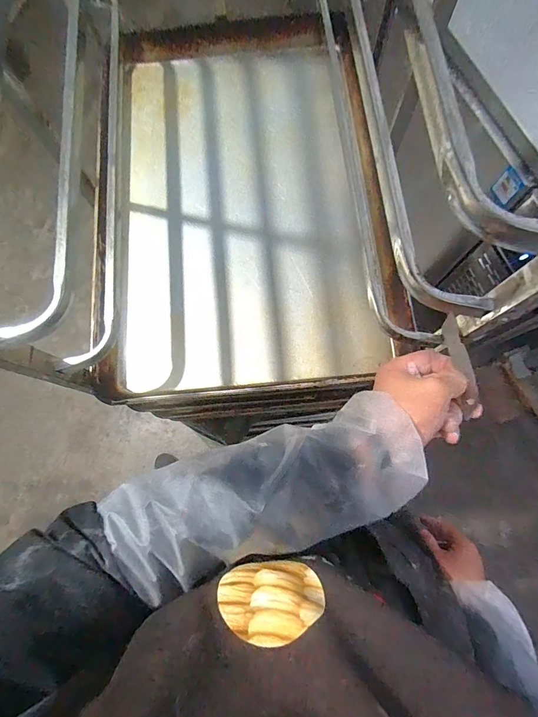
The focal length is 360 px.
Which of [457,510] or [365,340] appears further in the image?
[457,510]

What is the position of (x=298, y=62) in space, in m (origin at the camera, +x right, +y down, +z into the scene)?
(0.050, -0.496, 0.598)

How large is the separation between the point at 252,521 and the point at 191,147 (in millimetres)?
557

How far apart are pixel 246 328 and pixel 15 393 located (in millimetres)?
1545

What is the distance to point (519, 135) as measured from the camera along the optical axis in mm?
899

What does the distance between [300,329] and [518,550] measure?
142.8cm

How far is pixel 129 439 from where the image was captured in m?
1.52

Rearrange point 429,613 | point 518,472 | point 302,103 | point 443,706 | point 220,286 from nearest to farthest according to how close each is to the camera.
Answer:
point 443,706 < point 429,613 < point 220,286 < point 302,103 < point 518,472

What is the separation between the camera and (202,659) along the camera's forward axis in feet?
0.69

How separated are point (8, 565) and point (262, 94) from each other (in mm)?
697

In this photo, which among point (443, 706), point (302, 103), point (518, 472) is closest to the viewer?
point (443, 706)

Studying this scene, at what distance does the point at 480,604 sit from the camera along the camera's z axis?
441 millimetres

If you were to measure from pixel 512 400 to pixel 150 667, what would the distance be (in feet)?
5.25

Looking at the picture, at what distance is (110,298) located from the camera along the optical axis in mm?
407

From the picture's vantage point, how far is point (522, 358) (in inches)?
55.21

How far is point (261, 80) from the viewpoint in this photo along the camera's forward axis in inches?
23.50

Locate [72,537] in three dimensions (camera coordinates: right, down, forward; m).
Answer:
(-0.156, 0.141, 0.281)

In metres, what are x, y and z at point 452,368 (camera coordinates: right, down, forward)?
(0.174, 0.009, 0.338)

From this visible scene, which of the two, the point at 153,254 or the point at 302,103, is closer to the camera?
the point at 153,254

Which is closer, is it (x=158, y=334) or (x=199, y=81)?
(x=158, y=334)

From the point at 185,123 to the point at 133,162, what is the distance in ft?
0.35

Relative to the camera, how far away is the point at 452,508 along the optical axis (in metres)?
1.45

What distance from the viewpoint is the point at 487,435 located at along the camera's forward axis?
147.0 cm
